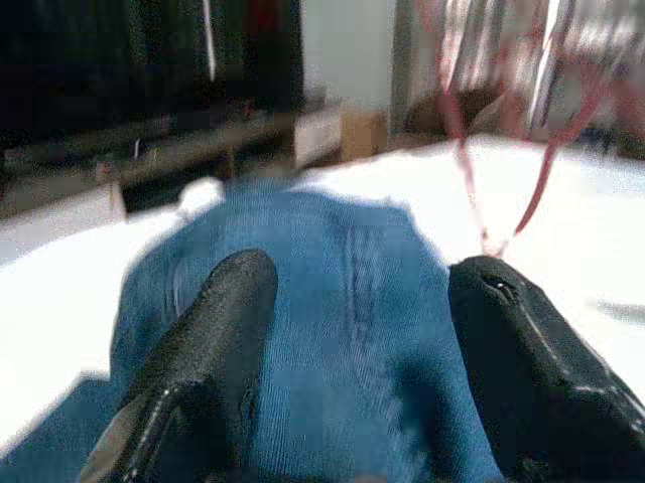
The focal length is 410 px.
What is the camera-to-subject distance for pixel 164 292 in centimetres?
13.0

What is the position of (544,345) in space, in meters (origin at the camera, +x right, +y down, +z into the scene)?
(0.035, 0.017, 0.065)

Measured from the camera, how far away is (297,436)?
97 mm

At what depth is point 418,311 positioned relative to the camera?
0.450 ft

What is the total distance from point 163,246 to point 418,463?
0.347 feet

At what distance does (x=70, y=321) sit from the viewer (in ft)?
1.02

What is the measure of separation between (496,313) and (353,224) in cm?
7.8

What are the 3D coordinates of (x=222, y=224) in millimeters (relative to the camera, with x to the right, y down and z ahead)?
(-35, -5, 133)

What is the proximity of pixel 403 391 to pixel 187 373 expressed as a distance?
7.3cm

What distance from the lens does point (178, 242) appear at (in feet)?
0.45

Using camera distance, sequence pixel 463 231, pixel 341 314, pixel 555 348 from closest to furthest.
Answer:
pixel 555 348, pixel 341 314, pixel 463 231

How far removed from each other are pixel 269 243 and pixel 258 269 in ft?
0.13

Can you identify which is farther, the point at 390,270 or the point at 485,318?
the point at 390,270

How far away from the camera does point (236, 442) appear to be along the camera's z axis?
68 millimetres

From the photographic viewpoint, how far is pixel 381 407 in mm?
109

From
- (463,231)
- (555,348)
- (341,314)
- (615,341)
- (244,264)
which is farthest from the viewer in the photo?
(463,231)

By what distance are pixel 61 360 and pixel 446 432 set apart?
259mm

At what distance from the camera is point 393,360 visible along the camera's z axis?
0.12 m

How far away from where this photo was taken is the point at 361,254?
14.1 cm

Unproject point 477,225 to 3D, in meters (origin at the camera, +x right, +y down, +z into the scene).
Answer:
(0.176, -0.018, 0.479)

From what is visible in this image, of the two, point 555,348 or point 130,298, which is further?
point 130,298

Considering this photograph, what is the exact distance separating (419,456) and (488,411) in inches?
1.33

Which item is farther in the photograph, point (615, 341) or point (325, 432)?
point (615, 341)
